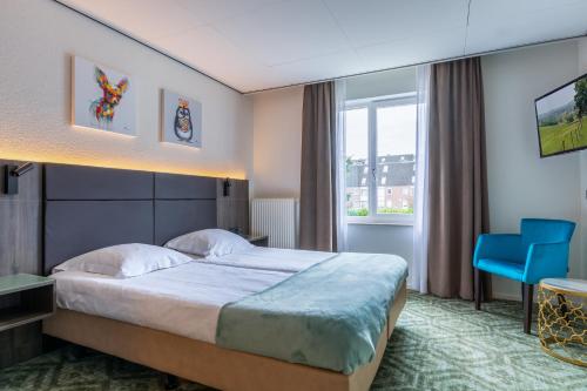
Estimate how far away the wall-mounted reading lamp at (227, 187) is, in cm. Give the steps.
Endpoints: (226, 178), (226, 196)
Actual size ≈ 22.9 cm
Size in pixels = 196 - 178 = 18 px
Focal length ≈ 320 px
Depth = focal length · actual size / size in pixels = 320 · 22.9 / 18 = 407.1 cm
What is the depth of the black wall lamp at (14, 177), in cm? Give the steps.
Endpoints: (2, 167), (34, 166)
Actual size ≈ 20.5 cm
Size in pixels = √((34 - 2)² + (167 - 166)²) = 32 px
Depth = focal length · actual size / size in pixels = 320 · 20.5 / 32 = 205.0 cm
